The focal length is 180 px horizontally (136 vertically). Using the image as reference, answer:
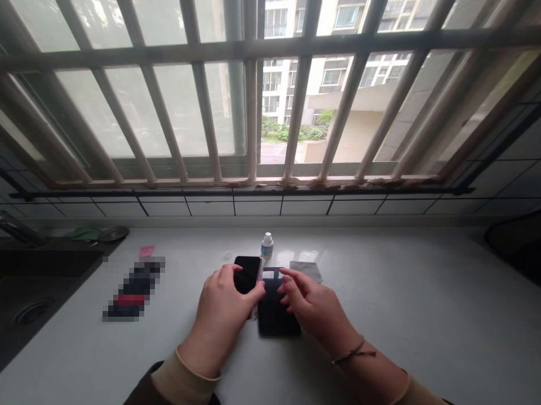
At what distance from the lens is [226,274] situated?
1.071ft

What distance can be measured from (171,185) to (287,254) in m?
0.436

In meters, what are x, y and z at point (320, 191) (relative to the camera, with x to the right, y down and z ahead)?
(0.142, -0.043, 0.565)

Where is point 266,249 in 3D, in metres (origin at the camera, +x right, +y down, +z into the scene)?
(-0.015, 0.172, 0.491)

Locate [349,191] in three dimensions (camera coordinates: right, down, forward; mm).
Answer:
(225, -43, 575)

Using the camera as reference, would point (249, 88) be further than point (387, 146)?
No

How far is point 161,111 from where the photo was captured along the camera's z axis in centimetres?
37.0

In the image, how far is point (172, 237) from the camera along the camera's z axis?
544 mm

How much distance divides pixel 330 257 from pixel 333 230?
139 millimetres

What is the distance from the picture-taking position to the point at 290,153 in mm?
482

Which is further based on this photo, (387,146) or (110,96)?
(387,146)

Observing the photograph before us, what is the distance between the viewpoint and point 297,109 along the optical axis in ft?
1.333

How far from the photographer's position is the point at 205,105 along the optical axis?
0.376 metres

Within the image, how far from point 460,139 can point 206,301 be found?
748mm

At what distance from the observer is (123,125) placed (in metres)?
0.379

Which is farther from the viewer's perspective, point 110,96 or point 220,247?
point 220,247

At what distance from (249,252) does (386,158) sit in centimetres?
68.7

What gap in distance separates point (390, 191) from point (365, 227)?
0.583 feet

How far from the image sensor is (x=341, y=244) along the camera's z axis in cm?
57.7

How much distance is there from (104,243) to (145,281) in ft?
0.870

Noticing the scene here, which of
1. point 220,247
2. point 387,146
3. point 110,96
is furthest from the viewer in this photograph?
point 387,146

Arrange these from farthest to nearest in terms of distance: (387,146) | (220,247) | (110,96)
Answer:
(387,146) > (220,247) > (110,96)

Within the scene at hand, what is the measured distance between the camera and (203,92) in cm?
35.9
